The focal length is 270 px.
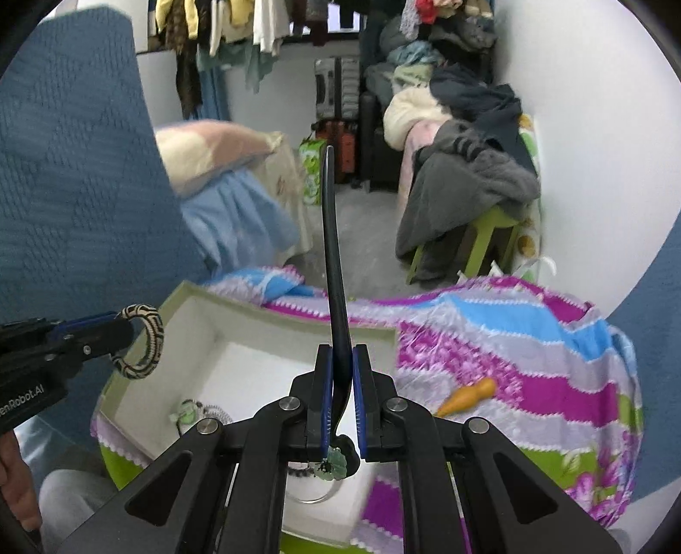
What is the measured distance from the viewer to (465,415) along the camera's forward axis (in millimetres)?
254

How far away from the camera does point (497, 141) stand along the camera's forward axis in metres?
0.626

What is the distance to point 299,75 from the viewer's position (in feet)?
5.389

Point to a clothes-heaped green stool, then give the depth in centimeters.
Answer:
(489, 227), 62.3 centimeters

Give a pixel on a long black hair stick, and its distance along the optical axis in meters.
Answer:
(335, 272), 0.132 meters

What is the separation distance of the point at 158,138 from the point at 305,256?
83.0 centimetres

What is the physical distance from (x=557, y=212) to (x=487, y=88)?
56.6 cm

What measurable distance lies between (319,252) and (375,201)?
1.892 ft

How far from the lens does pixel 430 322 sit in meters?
0.326

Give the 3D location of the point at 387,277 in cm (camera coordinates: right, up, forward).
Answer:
(18.7, -0.1, 105.2)

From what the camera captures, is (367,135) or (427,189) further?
(367,135)

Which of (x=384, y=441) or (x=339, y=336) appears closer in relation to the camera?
(x=384, y=441)

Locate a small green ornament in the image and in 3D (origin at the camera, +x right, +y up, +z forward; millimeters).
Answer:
(335, 464), at (-3, -94, 109)

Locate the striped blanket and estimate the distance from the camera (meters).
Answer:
(492,363), 0.299 meters

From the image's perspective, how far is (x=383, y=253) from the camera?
1166 mm

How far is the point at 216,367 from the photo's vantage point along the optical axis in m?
0.307

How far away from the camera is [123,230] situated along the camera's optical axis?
0.238 m

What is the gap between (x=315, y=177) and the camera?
1.360 m

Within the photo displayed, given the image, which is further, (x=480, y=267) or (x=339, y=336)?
(x=480, y=267)

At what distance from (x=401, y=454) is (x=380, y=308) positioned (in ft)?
1.018

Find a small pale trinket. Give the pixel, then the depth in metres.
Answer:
(188, 412), 0.254 metres

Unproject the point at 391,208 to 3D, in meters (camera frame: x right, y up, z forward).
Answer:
(0.290, 0.386, 1.455)
